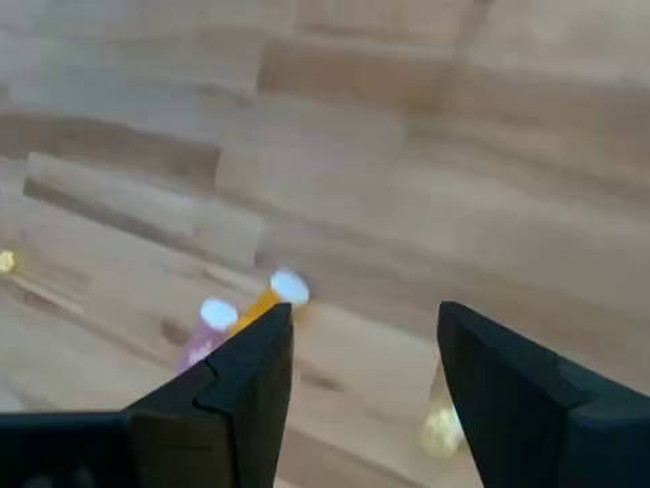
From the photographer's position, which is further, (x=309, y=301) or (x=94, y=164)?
(x=94, y=164)

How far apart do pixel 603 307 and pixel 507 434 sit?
0.641ft

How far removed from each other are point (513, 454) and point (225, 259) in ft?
0.934

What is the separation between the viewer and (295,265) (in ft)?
1.013

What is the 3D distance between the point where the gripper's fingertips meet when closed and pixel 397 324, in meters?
0.175

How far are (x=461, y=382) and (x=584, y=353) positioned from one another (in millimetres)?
183

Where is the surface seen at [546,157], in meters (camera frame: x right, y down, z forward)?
(0.123, -0.048, 0.241)

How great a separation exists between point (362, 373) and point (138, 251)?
0.709 ft

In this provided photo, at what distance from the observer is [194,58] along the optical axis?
347 mm

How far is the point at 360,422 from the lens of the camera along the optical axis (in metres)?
0.288

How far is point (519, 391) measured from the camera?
0.069 meters

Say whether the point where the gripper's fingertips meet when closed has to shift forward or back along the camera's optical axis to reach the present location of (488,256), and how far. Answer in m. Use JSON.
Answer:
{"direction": "forward", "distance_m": 0.145}

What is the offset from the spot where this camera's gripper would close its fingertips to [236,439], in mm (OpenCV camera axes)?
(-25, 9, -47)

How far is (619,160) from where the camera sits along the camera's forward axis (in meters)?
0.226

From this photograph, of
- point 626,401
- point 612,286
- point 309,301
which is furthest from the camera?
point 309,301

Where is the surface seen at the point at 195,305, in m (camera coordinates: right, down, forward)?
(-0.102, 0.048, 0.346)

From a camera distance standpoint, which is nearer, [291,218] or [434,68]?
[434,68]

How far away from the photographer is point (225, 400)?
0.061 m

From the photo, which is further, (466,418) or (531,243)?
(531,243)

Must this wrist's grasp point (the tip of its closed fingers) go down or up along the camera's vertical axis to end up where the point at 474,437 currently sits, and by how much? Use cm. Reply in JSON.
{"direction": "down", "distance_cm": 1.9}

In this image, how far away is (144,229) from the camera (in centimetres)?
37.0

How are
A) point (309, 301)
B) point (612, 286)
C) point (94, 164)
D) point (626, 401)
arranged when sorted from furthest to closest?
point (94, 164) > point (309, 301) > point (612, 286) > point (626, 401)

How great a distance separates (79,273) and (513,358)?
0.421 metres

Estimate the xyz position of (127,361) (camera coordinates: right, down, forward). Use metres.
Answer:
(-0.170, 0.101, 0.379)

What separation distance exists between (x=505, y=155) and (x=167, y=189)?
25.7cm

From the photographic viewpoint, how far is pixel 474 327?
0.290 feet

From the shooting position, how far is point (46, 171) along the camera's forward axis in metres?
0.426
